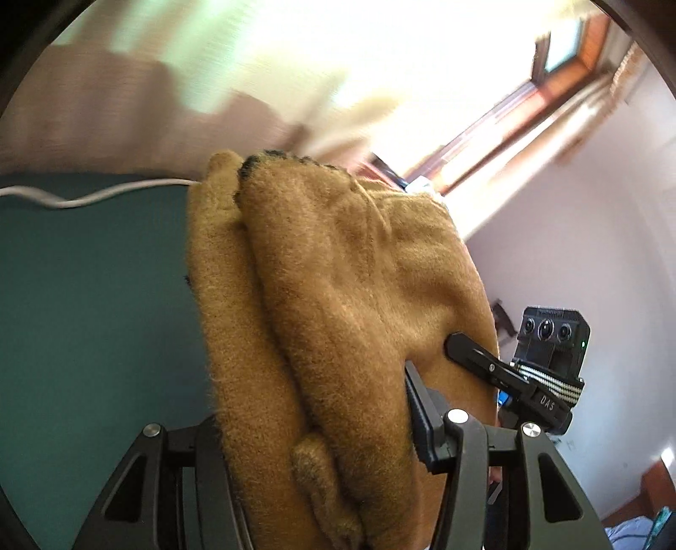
Measured from the camera, the farther of the surface at (483, 206) and the surface at (520, 302) is the surface at (520, 302).
The surface at (500, 266) lies at roughly one thousand eight hundred fifty-one millimetres from the camera.
The camera's distance to the surface at (157, 353) is greater than its distance to the surface at (262, 427) by ninety millimetres.
Measured from the camera, the surface at (181, 201) is two hundred sixty-five millimetres away.
Along the camera's viewing axis, the surface at (440, 440) is seventy-one millimetres out.
